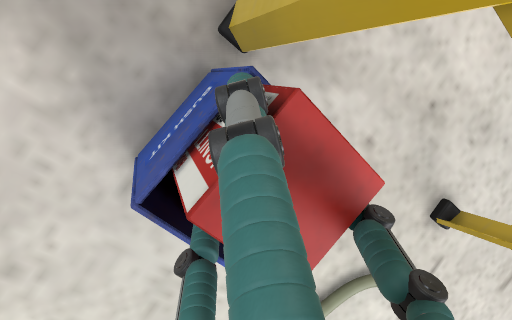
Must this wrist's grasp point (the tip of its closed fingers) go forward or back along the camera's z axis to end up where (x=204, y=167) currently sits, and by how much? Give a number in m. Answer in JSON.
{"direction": "back", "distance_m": 0.029}

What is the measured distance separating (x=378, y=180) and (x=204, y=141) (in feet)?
0.303

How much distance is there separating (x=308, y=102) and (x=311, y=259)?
75 millimetres

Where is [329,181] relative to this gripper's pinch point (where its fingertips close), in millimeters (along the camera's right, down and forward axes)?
(28, 1, -32)

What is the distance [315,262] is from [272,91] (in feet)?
0.277

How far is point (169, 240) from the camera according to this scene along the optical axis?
0.305m

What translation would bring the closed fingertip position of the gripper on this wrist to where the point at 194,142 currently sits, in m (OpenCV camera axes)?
(-0.042, -0.019, 0.013)

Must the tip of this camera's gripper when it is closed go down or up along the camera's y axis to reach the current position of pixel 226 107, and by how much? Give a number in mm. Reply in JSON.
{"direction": "up", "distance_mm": 27}

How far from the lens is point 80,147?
25.9cm

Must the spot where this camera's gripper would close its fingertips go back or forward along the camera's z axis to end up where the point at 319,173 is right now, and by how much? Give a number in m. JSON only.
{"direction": "back", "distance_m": 0.035}

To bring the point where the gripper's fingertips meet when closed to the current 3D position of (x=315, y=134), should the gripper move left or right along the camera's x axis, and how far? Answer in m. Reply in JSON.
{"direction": "right", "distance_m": 0.020}

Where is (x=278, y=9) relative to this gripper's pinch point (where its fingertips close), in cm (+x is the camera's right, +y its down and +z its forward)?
(0.8, -9.9, 1.5)

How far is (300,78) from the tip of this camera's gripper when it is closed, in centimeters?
16.3

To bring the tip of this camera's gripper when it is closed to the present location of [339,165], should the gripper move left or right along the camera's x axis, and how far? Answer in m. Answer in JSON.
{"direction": "right", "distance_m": 0.033}

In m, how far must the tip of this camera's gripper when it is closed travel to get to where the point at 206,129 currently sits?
0.045

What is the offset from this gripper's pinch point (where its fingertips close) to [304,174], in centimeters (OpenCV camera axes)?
(1.6, -0.2, -3.7)

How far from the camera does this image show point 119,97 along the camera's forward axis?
259 millimetres

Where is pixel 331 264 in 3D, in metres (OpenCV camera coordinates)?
(0.091, 0.125, 0.380)

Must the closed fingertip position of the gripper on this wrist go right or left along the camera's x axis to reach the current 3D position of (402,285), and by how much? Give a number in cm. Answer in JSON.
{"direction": "right", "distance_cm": 5.2}

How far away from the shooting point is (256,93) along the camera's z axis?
0.380 feet
